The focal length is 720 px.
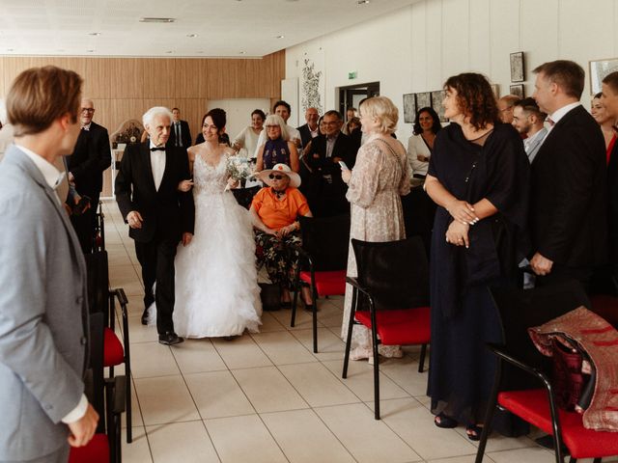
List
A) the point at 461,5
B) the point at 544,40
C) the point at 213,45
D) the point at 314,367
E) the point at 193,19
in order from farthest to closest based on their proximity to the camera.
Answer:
the point at 213,45 > the point at 193,19 > the point at 461,5 > the point at 544,40 > the point at 314,367

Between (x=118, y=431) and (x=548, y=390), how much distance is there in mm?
1506

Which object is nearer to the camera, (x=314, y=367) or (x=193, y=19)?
(x=314, y=367)

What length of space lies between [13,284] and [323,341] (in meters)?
4.04

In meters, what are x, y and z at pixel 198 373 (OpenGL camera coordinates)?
(-0.73, -0.94, -4.78)

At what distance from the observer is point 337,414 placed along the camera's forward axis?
411 centimetres

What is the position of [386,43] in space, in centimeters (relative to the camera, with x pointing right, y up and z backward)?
(134, 324, -1245)

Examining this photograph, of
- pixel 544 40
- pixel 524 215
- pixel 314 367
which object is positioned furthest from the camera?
pixel 544 40

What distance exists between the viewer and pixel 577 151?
356cm

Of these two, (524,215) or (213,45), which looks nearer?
(524,215)

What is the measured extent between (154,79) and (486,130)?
16001mm

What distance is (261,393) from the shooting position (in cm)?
443

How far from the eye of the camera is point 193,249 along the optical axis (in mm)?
5438

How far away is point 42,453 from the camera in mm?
1736

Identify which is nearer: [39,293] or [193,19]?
[39,293]

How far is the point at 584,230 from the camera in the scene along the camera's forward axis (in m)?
3.63

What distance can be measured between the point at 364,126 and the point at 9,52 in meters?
14.3

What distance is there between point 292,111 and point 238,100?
1868mm

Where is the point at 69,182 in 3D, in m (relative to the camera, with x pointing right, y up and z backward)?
(-1.79, 0.36, -5.38)

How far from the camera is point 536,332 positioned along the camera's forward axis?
2797 millimetres

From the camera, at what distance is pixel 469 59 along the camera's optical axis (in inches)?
392

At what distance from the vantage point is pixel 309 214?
652 centimetres

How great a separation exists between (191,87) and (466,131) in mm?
15914
